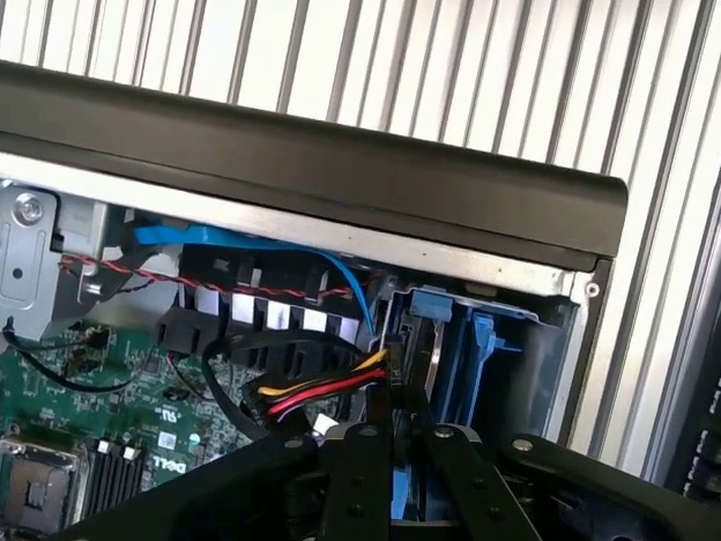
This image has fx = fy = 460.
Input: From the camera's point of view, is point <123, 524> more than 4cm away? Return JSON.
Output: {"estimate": true}
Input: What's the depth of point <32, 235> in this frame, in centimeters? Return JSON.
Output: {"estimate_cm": 26.1}
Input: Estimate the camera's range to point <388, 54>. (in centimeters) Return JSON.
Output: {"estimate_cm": 33.9}
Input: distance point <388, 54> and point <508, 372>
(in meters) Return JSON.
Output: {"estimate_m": 0.247}
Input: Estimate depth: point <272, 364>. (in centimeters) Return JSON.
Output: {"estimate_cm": 25.8}
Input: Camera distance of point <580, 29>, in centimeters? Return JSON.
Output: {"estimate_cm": 32.7}
